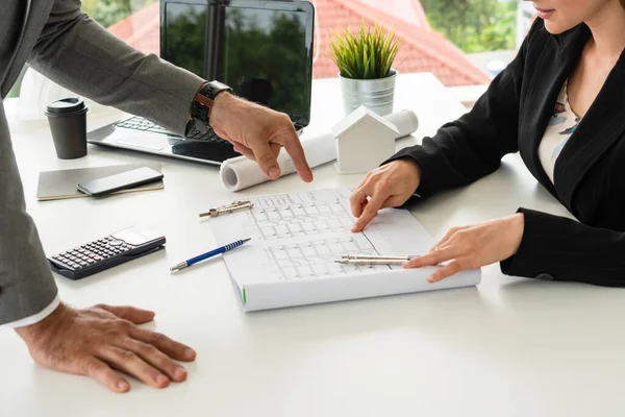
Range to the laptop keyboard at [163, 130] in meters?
2.33 metres

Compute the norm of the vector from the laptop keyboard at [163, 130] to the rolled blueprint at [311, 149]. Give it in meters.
0.32 metres

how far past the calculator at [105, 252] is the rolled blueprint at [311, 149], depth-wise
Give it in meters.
0.34 metres

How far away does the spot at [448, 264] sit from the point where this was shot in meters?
1.72 metres

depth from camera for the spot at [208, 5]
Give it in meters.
2.35 metres

